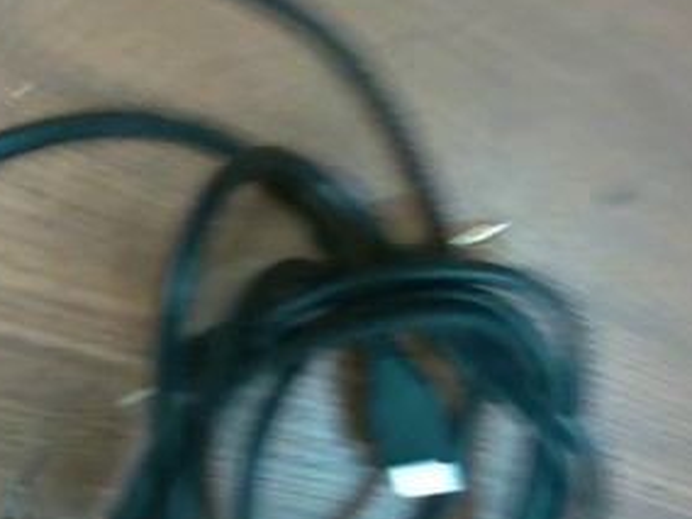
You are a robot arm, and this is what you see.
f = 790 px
Work out how far pixel x=69, y=105 is from the camera's viewpoint. Use m. -> The camera is 0.163 metres from pixel x=69, y=105.
Given 0.096 metres, is pixel x=498, y=59 nearer the camera than that? Yes or no? -> No
Estimate depth: pixel x=257, y=164. Use m. -> It's about 0.188 metres away.
Depth to pixel x=668, y=69, please. Use m. -> 0.258 metres, roughly.
Is pixel x=37, y=408 less than 0.07 metres out from the lens? Yes or no? -> No
Tell me how far into the scene pixel x=359, y=118 sits, measured from the camera. Use m. -> The depth is 0.202 metres.
How far off is pixel x=490, y=91 from whoever took this picture? Use m. -> Somewhere near 0.223 metres.
